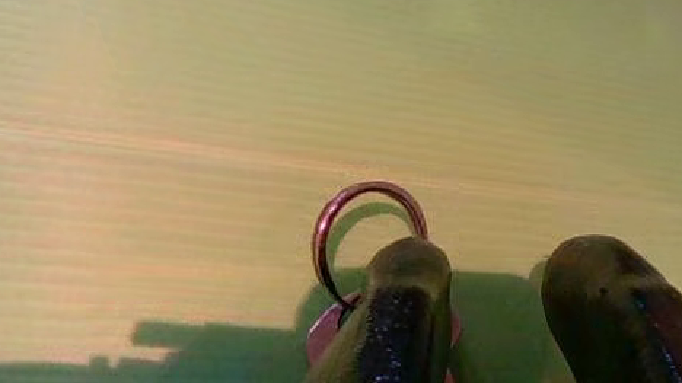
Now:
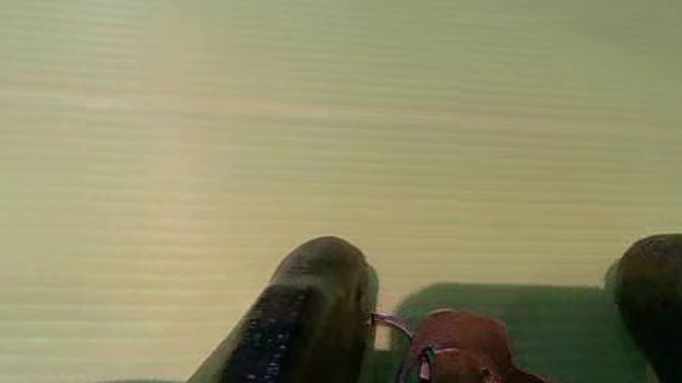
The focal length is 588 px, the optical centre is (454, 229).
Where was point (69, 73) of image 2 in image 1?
out of view
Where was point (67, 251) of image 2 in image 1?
out of view
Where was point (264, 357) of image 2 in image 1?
on the gripper
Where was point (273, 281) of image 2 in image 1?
on the gripper
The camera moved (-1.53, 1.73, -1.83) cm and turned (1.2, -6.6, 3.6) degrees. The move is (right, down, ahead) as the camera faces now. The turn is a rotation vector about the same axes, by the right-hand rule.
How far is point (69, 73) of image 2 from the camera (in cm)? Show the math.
Match in image 1: out of view, so can't triangulate
Depth by eye ≈ 11.5 cm
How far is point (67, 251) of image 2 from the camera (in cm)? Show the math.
Match in image 1: out of view, so can't triangulate
Depth by eye ≈ 9.8 cm
